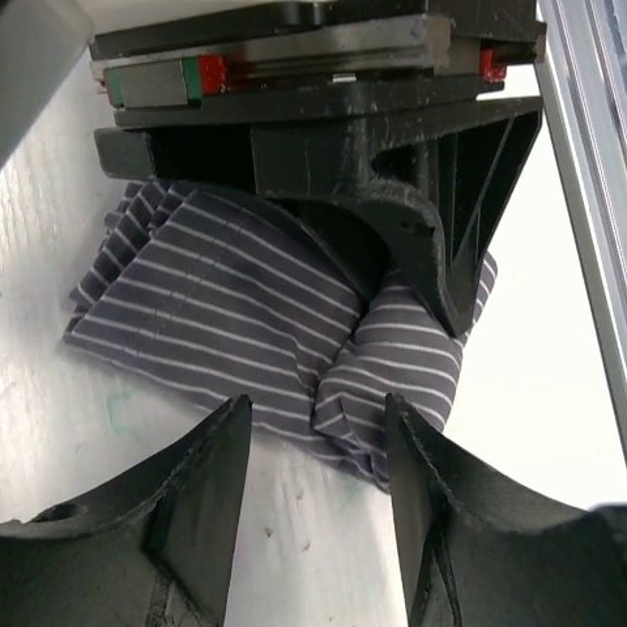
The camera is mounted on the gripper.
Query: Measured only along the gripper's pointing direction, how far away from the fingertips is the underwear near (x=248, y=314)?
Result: Approx. 3.3cm
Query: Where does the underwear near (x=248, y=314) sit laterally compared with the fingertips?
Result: Left by 2.4cm
